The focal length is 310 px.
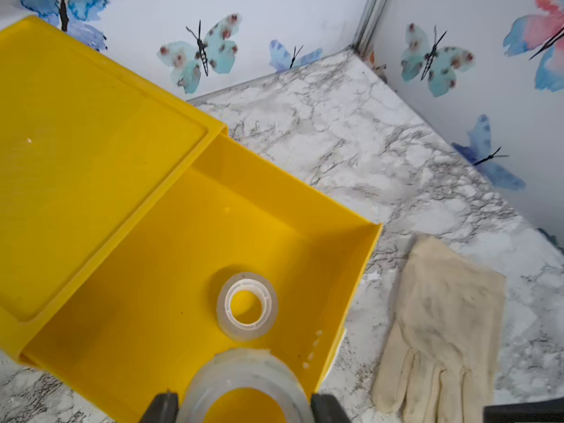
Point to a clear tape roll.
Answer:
(244, 367)

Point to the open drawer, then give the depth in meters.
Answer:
(167,245), 0.246 meters

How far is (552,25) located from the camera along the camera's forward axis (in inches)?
20.88

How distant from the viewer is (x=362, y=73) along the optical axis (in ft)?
2.23

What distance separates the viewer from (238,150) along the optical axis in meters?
0.24

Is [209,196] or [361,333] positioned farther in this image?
[361,333]

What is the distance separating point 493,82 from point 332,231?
0.52m

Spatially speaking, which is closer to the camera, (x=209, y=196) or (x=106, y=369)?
(x=106, y=369)

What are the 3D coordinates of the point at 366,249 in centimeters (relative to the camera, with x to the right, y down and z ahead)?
(5.8, 2.6, 23.1)

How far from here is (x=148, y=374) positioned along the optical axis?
0.20m

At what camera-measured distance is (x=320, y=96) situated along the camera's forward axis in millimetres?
620

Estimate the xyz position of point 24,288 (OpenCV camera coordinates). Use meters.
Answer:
(-0.137, 0.038, 0.148)

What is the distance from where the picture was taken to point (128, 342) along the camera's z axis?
0.678 feet

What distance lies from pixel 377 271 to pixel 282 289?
0.798 ft

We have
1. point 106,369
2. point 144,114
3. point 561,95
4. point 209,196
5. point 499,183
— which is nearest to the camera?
point 106,369

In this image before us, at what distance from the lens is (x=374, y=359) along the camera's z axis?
39.5cm

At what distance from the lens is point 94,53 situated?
9.61 inches

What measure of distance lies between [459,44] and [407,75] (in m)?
0.11

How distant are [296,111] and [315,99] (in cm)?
5.1
